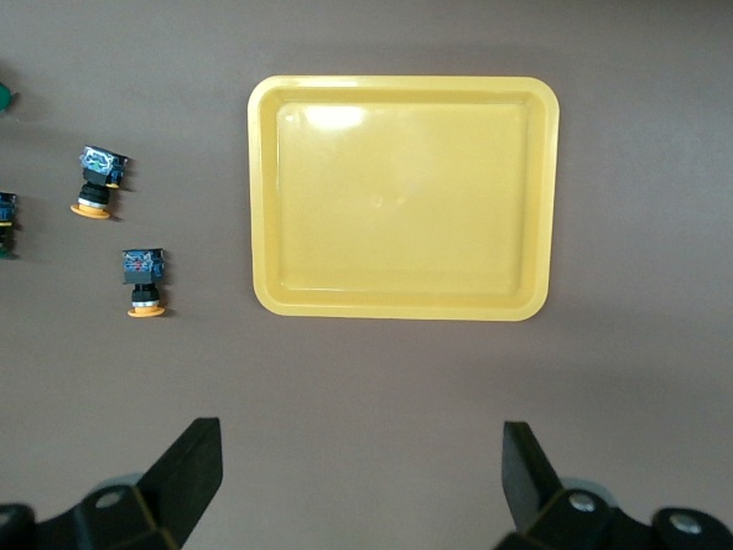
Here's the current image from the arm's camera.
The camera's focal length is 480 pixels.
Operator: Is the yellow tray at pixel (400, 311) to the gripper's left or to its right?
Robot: Easy: right.
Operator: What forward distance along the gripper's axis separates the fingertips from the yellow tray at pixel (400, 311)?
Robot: Approx. 38.1 cm.
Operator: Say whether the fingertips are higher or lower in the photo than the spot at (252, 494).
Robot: In the photo, the fingertips appear higher than the spot at (252, 494).
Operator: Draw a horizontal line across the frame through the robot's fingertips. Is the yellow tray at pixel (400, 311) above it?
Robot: Yes.
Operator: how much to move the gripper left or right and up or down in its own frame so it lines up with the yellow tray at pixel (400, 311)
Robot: Go 1.7 cm to the right and 4.7 cm down.
